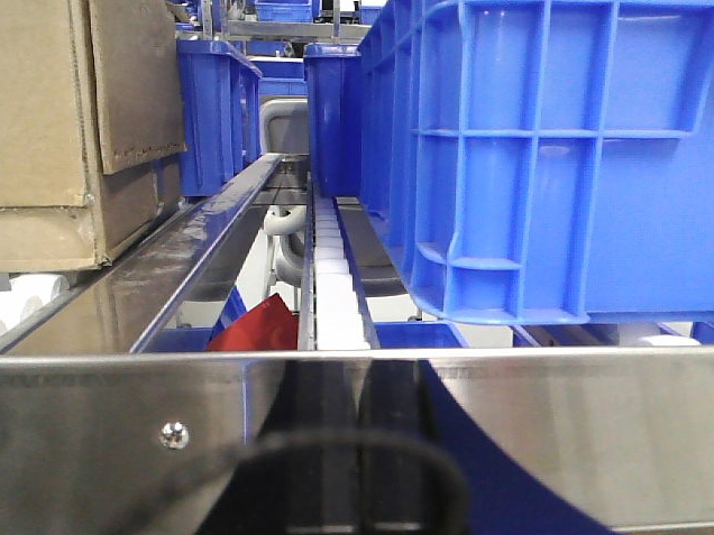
Input: distance camera the surface at 295,520
(Unit: centimetres) Digits only.
Output: 7.1
Input: What's the camera depth reading for the surface at 203,358 (centimetres)? Digits only.
Output: 17.1
Input: What depth would a depth sensor at the camera report for the surface at 659,141 (centimetres)? Digits only.
Output: 23.8
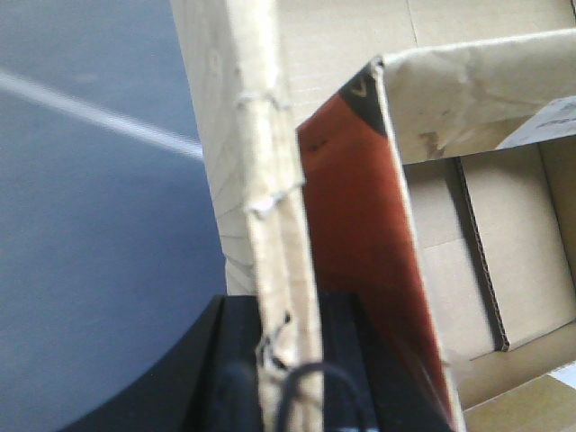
Input: distance camera the surface at 557,105
(Unit: centimetres) Digits only.
Output: 18.0
Input: What's the camera depth reading for the surface at 446,254 (centimetres)? Digits only.
Output: 29.8
Input: What depth would a depth sensor at the camera report for the surface at 412,415 (centimetres)? Digits only.
Output: 6.9
